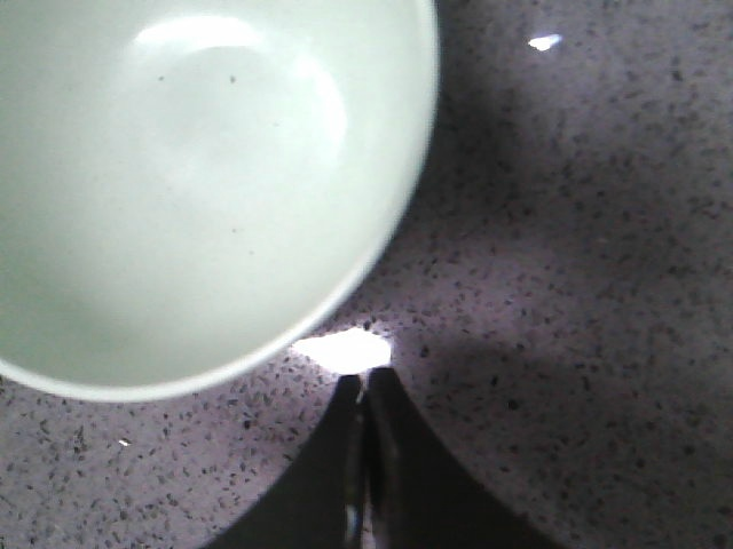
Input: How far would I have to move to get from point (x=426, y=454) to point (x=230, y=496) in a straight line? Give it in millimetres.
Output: 105 mm
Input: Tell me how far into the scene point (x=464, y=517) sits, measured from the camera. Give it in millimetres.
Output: 65 mm
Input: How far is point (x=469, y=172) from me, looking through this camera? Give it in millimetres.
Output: 158 mm
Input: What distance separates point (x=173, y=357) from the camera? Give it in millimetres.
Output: 130 mm
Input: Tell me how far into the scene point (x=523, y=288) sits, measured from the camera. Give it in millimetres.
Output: 154 mm
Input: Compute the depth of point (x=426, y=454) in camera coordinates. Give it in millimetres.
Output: 81 mm
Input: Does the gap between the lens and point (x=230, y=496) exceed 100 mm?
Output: yes
